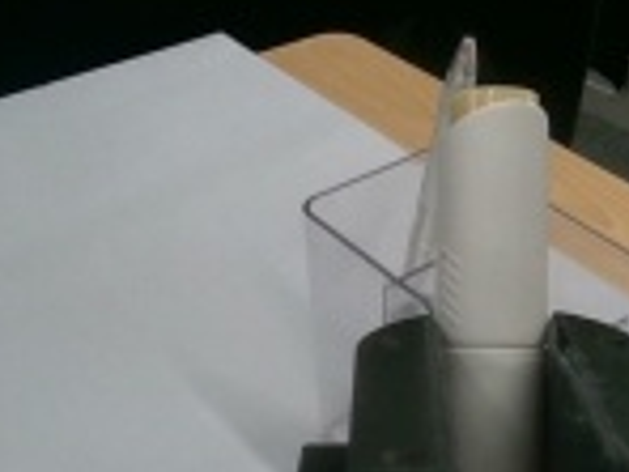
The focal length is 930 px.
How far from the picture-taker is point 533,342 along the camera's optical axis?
0.321ft

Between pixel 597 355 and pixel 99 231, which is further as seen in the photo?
pixel 99 231

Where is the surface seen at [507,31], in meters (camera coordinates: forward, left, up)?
(1.474, -0.308, 0.319)

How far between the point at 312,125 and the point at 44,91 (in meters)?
0.163

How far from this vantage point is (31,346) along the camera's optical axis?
390 mm

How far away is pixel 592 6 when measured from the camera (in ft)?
4.419

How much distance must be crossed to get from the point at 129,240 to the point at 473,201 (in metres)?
0.368

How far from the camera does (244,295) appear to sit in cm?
41.2

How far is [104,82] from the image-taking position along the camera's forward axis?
0.582 meters

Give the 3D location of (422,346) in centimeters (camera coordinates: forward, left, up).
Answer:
(9.6, -1.2, -1.2)

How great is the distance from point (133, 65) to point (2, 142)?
106 millimetres

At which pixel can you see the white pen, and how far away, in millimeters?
(490, 261), 96 millimeters

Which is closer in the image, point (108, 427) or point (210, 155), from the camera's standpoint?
point (108, 427)

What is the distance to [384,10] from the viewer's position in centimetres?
148.9

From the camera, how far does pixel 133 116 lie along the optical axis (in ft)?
1.791

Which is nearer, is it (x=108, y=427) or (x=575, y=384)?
(x=575, y=384)

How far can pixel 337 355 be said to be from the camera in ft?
0.996

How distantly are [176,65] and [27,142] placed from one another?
11.3 cm
